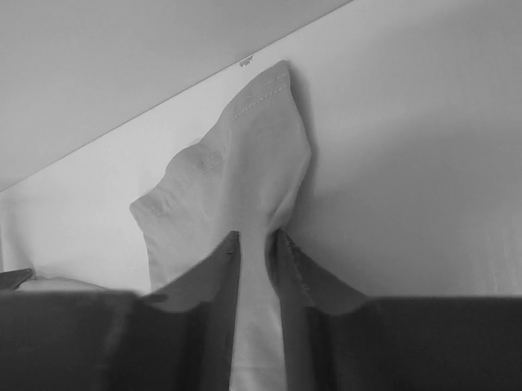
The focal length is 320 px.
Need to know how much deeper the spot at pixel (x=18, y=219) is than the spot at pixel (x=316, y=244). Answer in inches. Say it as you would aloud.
Fifteen inches
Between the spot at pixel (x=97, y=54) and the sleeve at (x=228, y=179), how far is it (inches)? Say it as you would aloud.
Three inches
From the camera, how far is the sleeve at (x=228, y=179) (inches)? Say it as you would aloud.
Seven inches
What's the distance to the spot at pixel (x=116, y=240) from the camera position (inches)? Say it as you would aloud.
Eleven inches
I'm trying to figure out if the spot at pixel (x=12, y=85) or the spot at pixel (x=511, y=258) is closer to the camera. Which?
The spot at pixel (x=511, y=258)
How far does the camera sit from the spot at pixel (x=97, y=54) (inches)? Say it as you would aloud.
Six inches
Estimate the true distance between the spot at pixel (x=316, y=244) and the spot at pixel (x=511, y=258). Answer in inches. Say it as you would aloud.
Three inches
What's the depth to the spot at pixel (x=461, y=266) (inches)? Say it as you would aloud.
Four inches
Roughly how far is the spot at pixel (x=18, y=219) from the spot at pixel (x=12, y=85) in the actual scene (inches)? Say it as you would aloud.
Eighteen inches
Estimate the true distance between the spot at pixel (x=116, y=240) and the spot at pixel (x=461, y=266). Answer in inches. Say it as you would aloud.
Eleven inches
